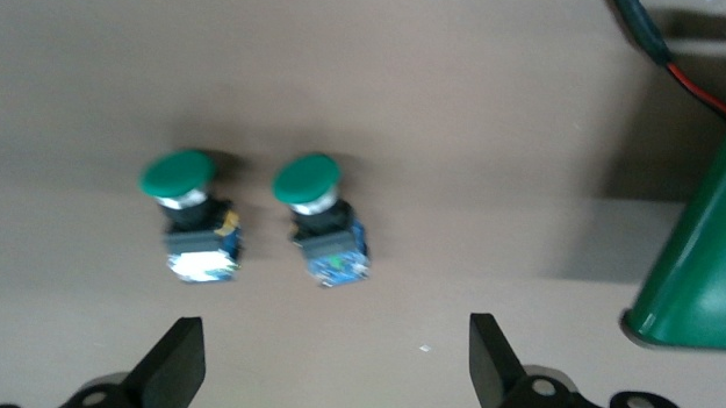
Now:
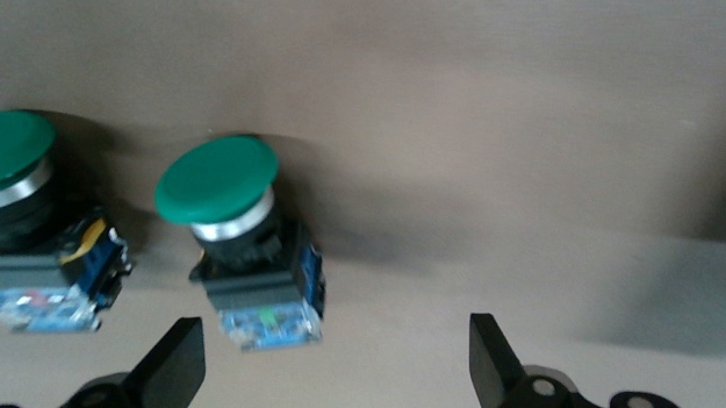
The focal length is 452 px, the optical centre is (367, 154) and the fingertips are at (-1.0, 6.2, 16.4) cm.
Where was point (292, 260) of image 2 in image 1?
[349, 224]
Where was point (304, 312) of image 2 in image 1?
[357, 258]
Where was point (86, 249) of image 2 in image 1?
[228, 227]
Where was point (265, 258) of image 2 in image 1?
[333, 223]
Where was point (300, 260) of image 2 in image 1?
[352, 226]
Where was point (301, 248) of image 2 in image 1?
[352, 219]
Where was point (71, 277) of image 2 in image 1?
[220, 245]
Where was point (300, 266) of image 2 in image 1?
[352, 230]
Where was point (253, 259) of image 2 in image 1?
[326, 225]
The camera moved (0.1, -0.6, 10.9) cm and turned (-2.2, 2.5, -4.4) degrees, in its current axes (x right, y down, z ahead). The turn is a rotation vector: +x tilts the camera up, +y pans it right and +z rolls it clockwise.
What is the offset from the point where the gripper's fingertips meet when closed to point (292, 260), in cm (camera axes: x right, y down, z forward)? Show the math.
Same point in image 1: (349, 224)
Lens distortion: small
Without the rotation = (349, 224) rotated by (2.2, -2.5, 4.4) degrees = (325, 204)
Parallax in y = 204 - 260 = -56 px
Pixels from centre = 204 - 154 = 50 px
Depth = (focal length * move down - pixels from centre * move ahead) / parallax = (452 * (-0.6) - 50 * 10.9) / (-56) = (-271.2 - 545) / (-56) = -816.2 / (-56) = 14.6 cm
Right of the camera = (x - centre x) * depth / focal length = (292 - 367) * 14.6 / 452 = -2.4 cm
Down from the camera = (y - centre y) * depth / focal length = (260 - 154) * 14.6 / 452 = 3.4 cm
From the fingertips = (right, down, depth) - fingertips = (-2.4, 3.4, 14.6) - (-1.0, 6.2, 16.4) = (-1.4, -2.8, -1.8) cm
Between the fingers? no
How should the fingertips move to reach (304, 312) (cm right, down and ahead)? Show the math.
Same point in image 1: (357, 258)
Lens distortion: small
Without the rotation = (357, 258) rotated by (2.2, -2.5, 4.4) degrees = (330, 238)
Parallax in y = 238 - 312 = -74 px
Pixels from centre = 238 - 154 = 84 px
Depth = (focal length * move down - pixels from centre * move ahead) / parallax = (452 * (-0.6) - 84 * 10.9) / (-74) = (-271.2 - 915.6) / (-74) = -1186.8 / (-74) = 16.0 cm
Right of the camera = (x - centre x) * depth / focal length = (304 - 367) * 16.0 / 452 = -2.2 cm
Down from the camera = (y - centre y) * depth / focal length = (312 - 154) * 16.0 / 452 = 5.6 cm
From the fingertips = (right, down, depth) - fingertips = (-2.2, 5.6, 16.0) - (-1.0, 6.2, 16.4) = (-1.2, -0.6, -0.4) cm
Between the fingers? yes
